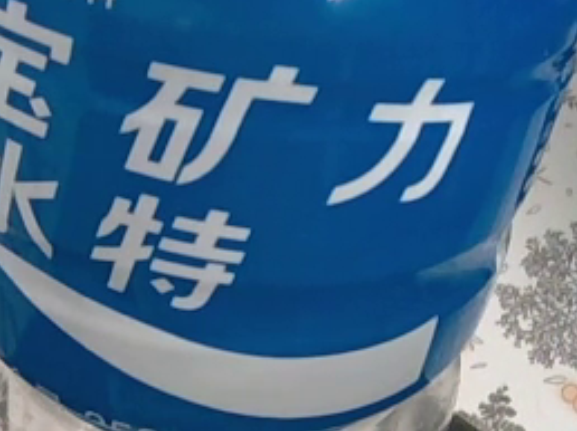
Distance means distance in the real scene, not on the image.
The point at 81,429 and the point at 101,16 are 0.043 metres apart.
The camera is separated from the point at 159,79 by 0.062 metres.
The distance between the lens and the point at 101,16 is 0.062 metres.
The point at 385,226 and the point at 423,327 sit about 0.016 metres from each other.
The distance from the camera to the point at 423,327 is 0.085 metres.
